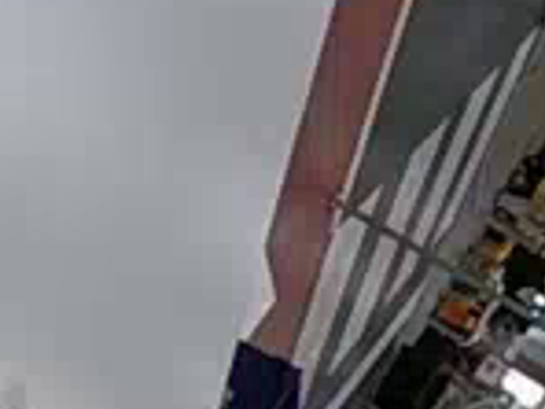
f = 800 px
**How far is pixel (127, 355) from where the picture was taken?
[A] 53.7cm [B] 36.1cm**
A

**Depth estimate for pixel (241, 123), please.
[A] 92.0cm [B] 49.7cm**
B

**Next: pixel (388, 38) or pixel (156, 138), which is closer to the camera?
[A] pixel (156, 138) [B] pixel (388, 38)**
A

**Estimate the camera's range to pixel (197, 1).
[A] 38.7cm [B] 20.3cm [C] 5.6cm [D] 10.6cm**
A

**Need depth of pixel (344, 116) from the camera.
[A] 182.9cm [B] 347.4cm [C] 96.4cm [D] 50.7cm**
B

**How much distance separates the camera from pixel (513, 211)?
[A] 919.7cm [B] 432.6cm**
A

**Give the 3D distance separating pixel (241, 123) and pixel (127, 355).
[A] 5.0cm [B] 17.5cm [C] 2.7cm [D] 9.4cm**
B

